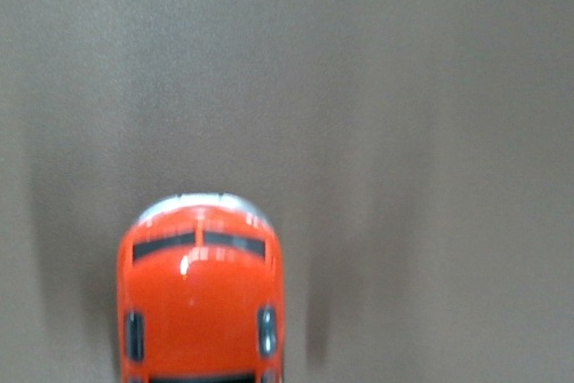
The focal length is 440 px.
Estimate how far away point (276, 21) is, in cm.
14.8
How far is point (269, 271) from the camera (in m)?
0.135
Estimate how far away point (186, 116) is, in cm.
15.0
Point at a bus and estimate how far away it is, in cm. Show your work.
Position in the image: (199, 258)
Edges: (120, 354), (282, 354)
Span in pixels = 282 − 120 = 162 px
Physical span ≈ 4.9 cm
Distance = focal length × physical span / span in pixels = 440 × 4.9 / 162 = 13.3 cm
